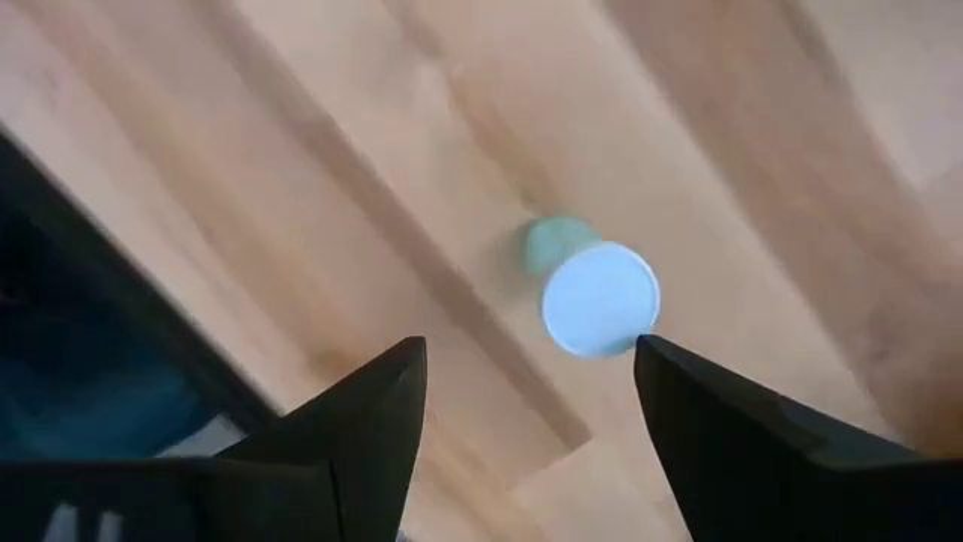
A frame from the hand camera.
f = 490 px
For the jaws to point directly at the white cap, the camera frame direction is up.
The white cap sits 4 inches from the camera.
Relative to the end effector, the white cap falls on the right.
